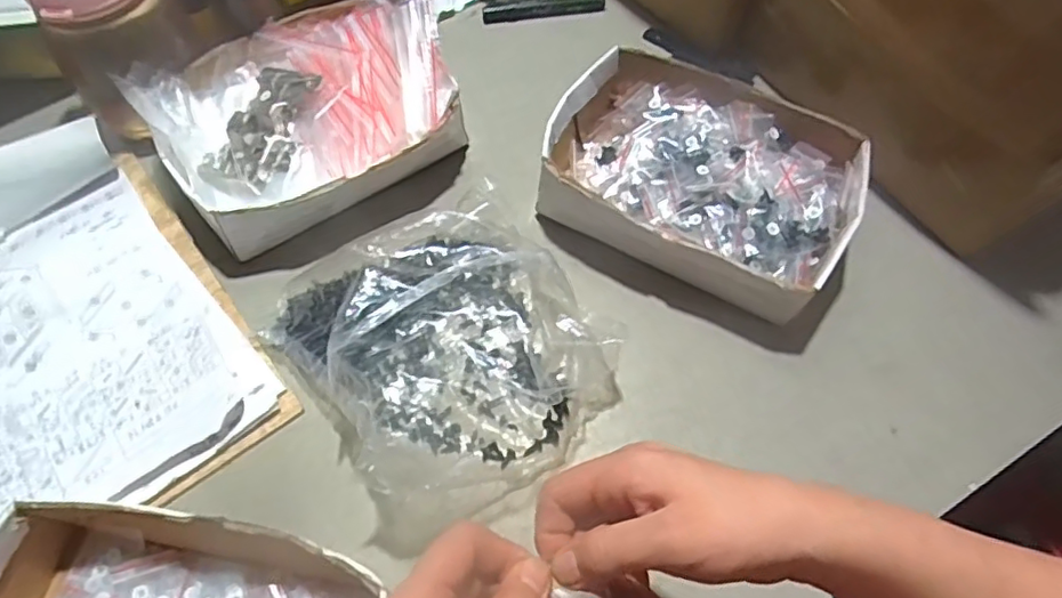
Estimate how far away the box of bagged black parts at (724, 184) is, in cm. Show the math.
Edges: (554, 110), (848, 246)
Actual size ~ 27.8 cm
Apparent size = sqrt((848 - 554)**2 + (246 - 110)**2) = 324 px
Focal length ~ 670 px
Distance from the camera = focal length * actual size / apparent size = 670 * 27.8 / 324 = 57.5 cm
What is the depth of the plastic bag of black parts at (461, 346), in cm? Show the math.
Edges: (365, 488), (620, 338)
Actual size ~ 21.3 cm
Apparent size = sqrt((620 - 365)**2 + (488 - 338)**2) = 296 px
Distance from the camera = focal length * actual size / apparent size = 670 * 21.3 / 296 = 48.2 cm
